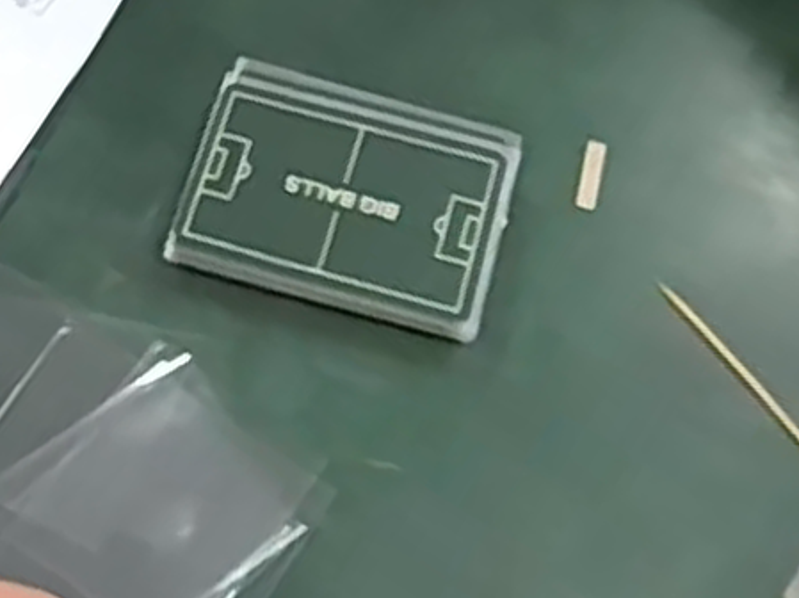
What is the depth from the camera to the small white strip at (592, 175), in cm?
36.6
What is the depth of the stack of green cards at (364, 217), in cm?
35.7
